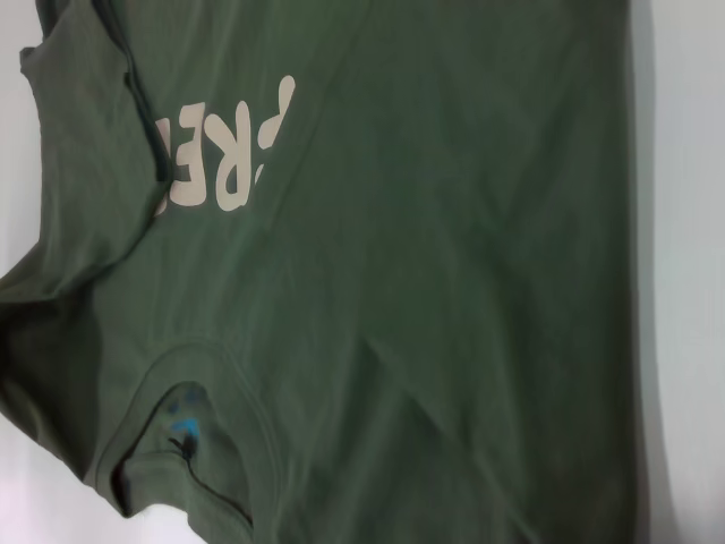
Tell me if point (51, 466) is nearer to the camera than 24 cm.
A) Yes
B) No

B

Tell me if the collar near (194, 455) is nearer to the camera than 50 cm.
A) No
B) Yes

B

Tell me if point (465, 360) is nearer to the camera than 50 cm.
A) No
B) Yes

B

